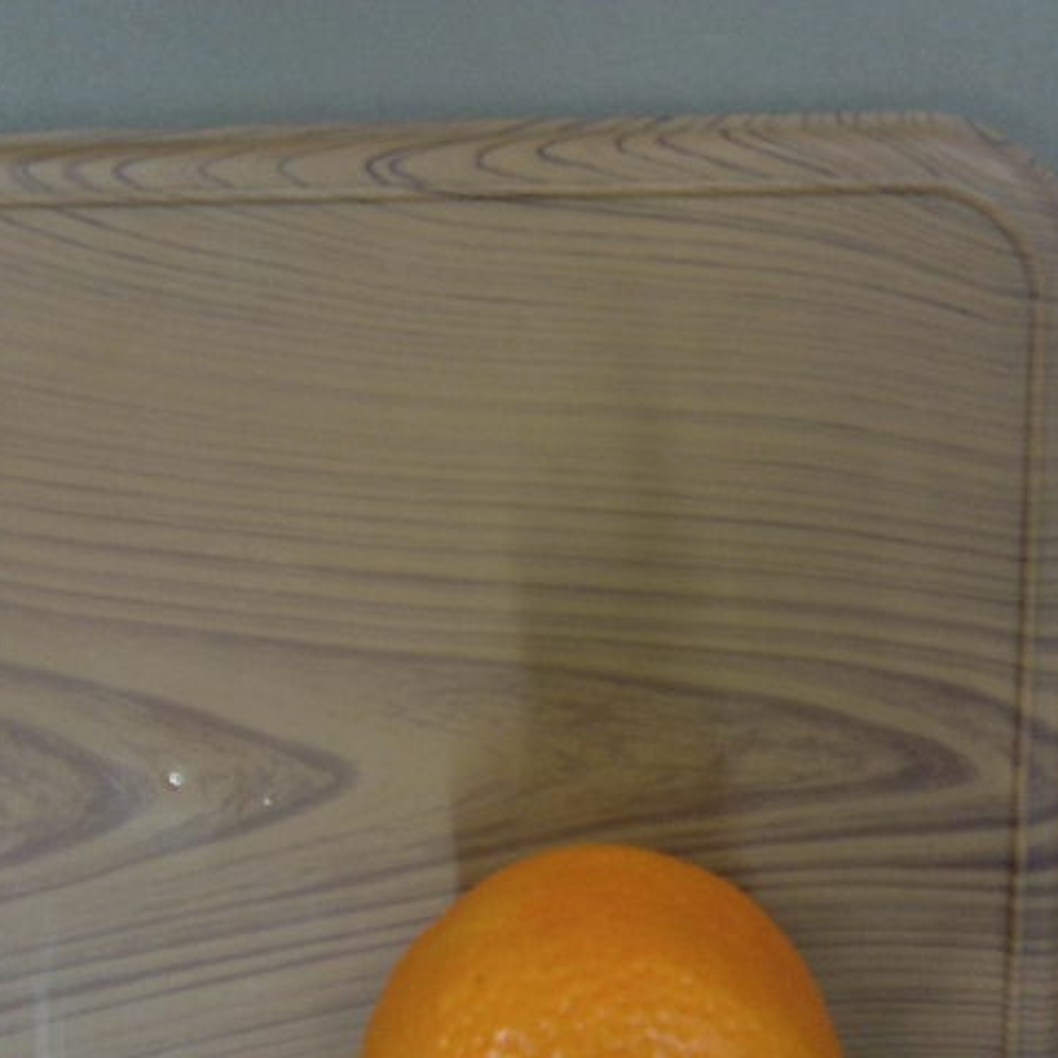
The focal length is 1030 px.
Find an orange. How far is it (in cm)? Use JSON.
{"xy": [605, 959], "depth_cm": 13.4}
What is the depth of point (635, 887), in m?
0.15
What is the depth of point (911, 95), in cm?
16.9
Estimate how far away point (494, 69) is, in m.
0.17
